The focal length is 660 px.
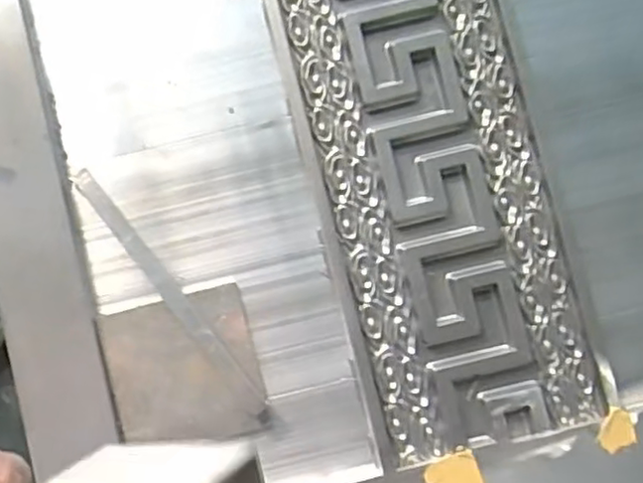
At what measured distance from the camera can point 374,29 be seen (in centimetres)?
54.2

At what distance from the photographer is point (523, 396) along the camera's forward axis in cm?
53.0

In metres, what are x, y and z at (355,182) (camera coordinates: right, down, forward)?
(0.027, -0.048, 0.538)

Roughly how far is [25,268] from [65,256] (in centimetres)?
3.3

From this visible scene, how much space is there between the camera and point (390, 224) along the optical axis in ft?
1.766

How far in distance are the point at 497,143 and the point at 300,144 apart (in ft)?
0.515

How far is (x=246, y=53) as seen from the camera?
54.7 cm

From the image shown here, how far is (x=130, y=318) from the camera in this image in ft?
1.714

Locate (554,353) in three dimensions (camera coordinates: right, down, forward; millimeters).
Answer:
(182, 88, 545)

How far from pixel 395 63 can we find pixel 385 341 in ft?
0.731

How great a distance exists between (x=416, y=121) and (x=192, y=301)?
0.231 metres

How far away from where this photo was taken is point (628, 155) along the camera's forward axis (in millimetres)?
570

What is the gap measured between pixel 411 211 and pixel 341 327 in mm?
109

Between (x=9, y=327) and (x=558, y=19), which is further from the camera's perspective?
(x=558, y=19)

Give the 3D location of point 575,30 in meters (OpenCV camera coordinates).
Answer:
(0.204, -0.171, 0.561)

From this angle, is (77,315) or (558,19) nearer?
(77,315)

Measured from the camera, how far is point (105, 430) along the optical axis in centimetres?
50.5

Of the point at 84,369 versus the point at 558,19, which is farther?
the point at 558,19

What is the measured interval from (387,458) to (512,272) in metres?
0.177

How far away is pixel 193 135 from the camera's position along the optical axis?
53.7 centimetres

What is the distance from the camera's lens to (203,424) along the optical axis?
1.709 feet
